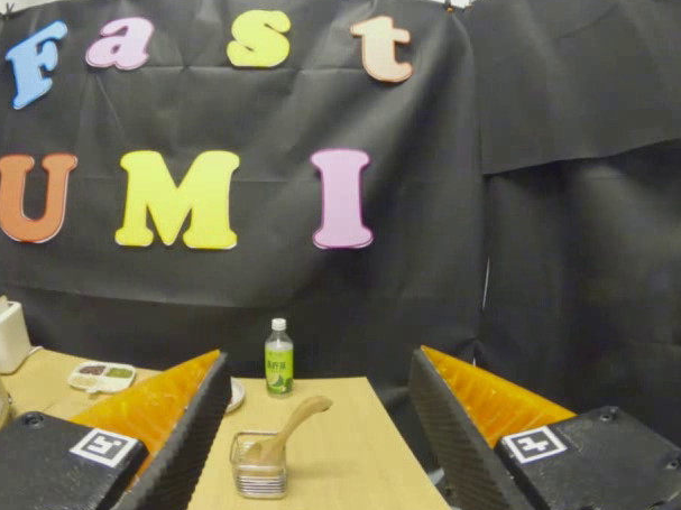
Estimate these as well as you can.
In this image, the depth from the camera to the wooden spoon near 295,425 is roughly 16.9 inches.
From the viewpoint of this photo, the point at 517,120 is 32.4 inches away.
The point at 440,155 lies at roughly 38.5 inches from the camera.
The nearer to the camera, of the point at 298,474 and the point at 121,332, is the point at 298,474.
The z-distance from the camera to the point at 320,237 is 36.8 inches.
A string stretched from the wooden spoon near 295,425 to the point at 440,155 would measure 34.4 inches.
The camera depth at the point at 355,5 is 36.1 inches.
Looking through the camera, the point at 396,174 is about 38.0 inches away.
